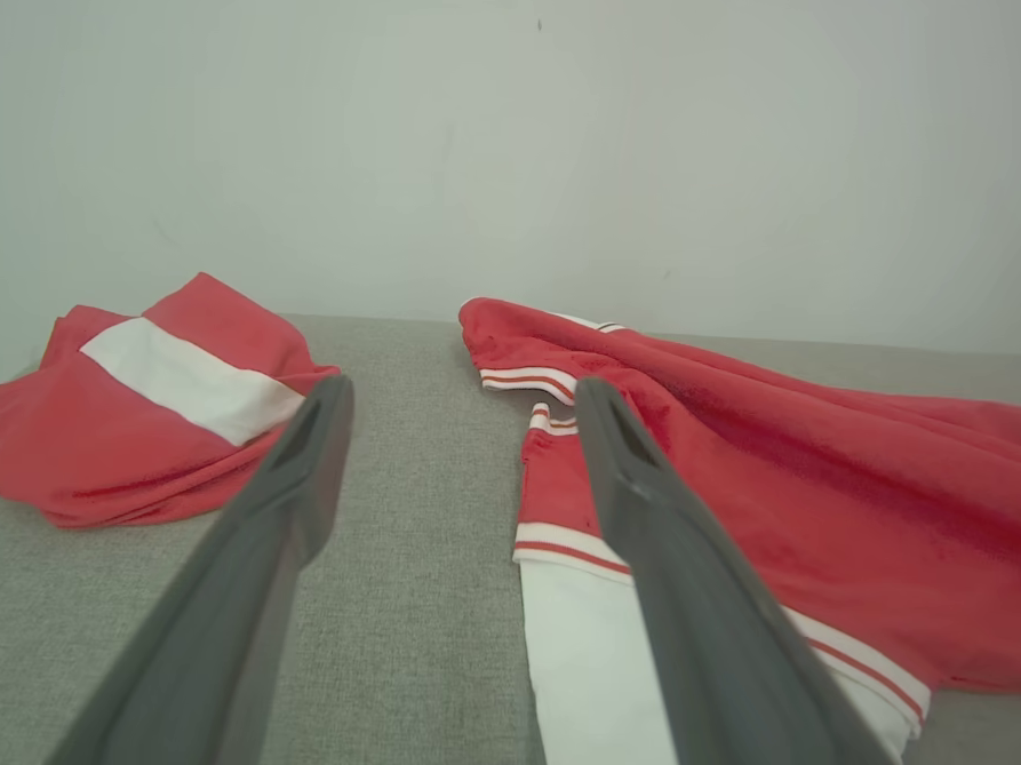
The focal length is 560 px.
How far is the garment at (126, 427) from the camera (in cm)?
28.2
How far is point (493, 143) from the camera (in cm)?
59.1
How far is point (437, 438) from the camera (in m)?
0.324
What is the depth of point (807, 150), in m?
0.590
